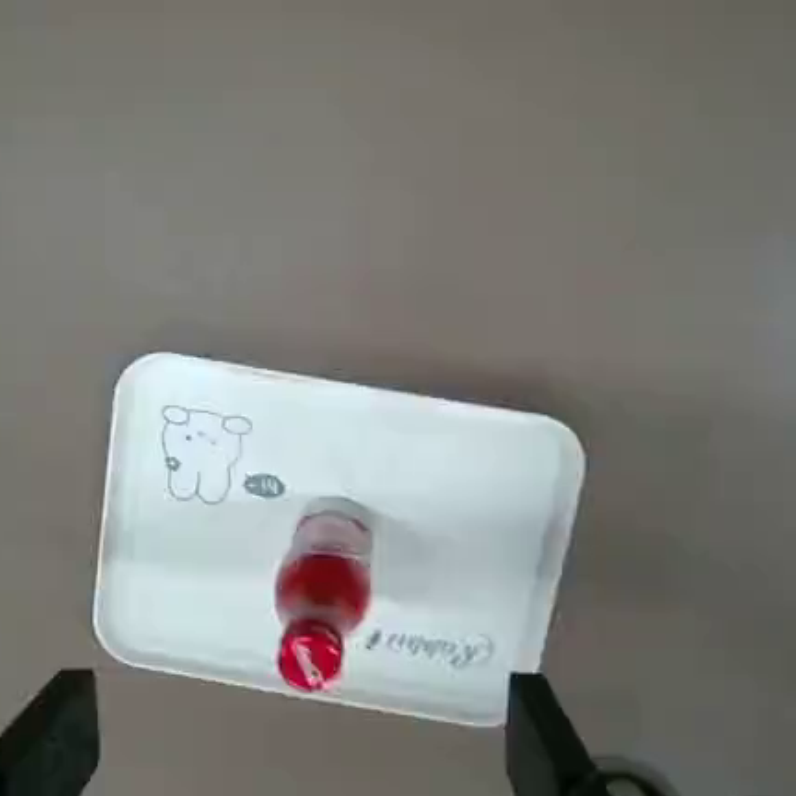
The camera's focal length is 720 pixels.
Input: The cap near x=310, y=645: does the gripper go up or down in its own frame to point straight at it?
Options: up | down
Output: down
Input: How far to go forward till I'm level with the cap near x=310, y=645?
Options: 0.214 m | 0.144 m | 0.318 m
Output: 0.144 m
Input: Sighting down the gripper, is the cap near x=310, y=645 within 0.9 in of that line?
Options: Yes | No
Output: No
